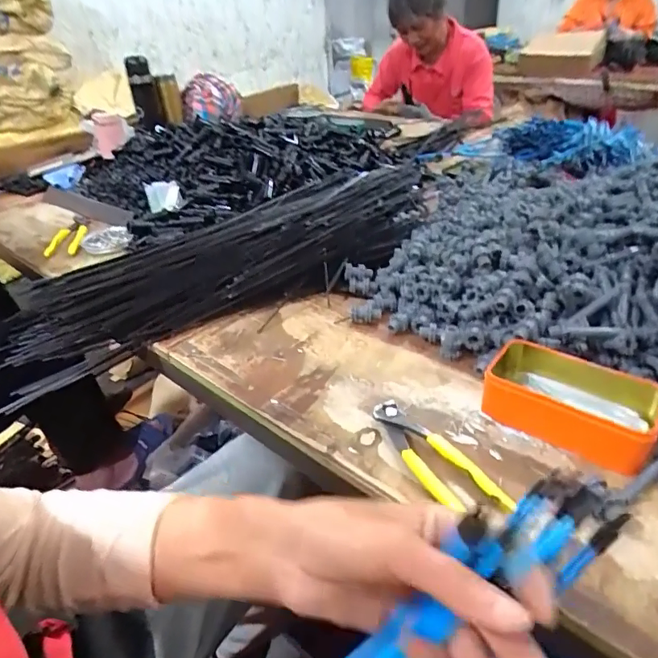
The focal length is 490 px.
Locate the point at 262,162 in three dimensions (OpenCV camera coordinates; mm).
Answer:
(-136, -343, 1005)

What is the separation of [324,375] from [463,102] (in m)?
1.517

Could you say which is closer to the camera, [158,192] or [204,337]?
[204,337]

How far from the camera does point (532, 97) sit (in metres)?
2.267

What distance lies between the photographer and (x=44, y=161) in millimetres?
1161

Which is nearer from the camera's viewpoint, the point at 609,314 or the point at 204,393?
the point at 609,314

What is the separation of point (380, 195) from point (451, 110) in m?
1.268

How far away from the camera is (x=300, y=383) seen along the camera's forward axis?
0.543 meters

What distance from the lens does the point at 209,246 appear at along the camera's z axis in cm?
72.4

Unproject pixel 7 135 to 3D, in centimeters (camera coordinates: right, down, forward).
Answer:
(-119.9, -72.1, 182.8)

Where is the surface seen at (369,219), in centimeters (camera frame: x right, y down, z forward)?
(6.1, -16.5, 73.6)

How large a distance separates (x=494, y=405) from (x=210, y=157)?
81.8 centimetres

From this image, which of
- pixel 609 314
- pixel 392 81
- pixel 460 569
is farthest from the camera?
pixel 392 81

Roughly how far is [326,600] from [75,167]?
3.826 ft

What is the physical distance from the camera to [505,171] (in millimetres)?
1013

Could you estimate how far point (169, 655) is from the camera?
1.495ft

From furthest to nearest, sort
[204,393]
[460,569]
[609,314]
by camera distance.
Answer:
[204,393] > [609,314] > [460,569]

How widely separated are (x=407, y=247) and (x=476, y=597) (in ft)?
1.695

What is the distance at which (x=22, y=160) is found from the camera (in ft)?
3.843

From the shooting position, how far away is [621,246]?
557 millimetres

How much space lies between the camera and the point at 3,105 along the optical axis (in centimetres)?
180.0

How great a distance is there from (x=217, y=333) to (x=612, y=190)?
55.7 centimetres
